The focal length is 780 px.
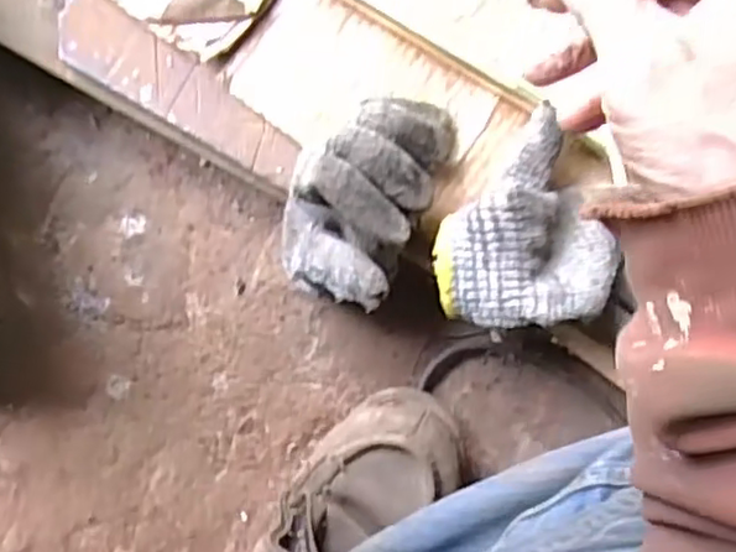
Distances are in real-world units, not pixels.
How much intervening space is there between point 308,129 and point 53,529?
1.024 ft

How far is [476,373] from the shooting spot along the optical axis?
1.852 ft

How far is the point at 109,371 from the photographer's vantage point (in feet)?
1.72

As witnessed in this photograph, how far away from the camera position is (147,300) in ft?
1.73

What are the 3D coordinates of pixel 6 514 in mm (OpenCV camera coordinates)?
(-237, 156, 507)

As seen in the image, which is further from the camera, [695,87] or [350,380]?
[350,380]

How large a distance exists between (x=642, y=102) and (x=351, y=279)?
256mm

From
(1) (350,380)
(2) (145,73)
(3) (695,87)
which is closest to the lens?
(3) (695,87)

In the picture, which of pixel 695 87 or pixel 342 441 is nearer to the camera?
pixel 695 87

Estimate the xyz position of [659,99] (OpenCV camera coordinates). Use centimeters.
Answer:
(8.1, -4.9, 22.1)

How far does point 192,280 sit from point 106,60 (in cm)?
15.3

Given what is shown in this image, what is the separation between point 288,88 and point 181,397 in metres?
0.22

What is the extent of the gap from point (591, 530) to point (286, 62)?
339 mm

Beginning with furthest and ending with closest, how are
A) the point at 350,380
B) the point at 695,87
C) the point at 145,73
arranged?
the point at 350,380 → the point at 145,73 → the point at 695,87

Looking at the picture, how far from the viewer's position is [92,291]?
20.55 inches

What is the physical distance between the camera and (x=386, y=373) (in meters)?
0.55

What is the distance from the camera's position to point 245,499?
0.54m

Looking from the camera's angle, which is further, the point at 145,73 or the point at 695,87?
the point at 145,73

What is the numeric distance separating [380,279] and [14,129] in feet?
0.88

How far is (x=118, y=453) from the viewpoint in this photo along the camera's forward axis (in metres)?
0.52

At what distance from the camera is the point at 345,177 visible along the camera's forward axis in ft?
1.51

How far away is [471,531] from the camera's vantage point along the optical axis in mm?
418

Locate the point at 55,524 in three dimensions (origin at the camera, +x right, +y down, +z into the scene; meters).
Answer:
(-0.207, 0.164, 0.511)
